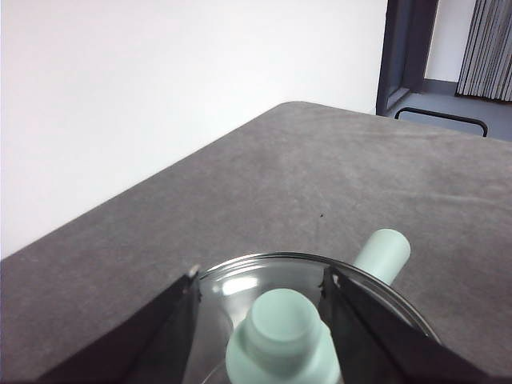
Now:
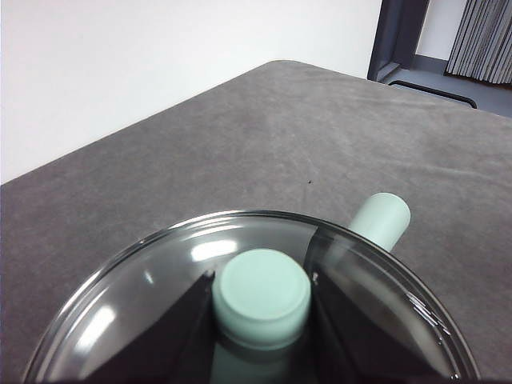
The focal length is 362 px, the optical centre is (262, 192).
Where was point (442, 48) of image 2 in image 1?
[450, 71]
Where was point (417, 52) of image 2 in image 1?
[426, 76]
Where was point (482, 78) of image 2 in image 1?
[493, 97]
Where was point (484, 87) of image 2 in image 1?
[497, 106]
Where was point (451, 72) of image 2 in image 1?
[462, 93]
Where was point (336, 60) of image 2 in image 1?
[343, 95]
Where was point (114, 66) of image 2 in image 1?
[142, 123]
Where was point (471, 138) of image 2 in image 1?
[474, 165]
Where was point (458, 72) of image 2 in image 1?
[469, 92]
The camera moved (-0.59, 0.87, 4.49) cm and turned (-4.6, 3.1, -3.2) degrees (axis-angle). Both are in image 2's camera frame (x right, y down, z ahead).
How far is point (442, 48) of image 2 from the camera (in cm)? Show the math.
In image 1: (450, 71)
Lens distortion: small
With the camera's turn undone = (450, 71) rotated by (4.6, -3.1, 3.2) degrees = (438, 52)
Shift in x = 438 - 442 = -4 px, too small to triangulate
Depth by eye: about 294.0 cm
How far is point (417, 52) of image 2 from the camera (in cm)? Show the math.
In image 1: (426, 76)
Lens distortion: small
With the camera's turn undone = (426, 76) rotated by (4.6, -3.1, 3.2) degrees = (414, 55)
Shift in x = 414 - 417 = -3 px, too small to triangulate
Depth by eye: about 308.1 cm
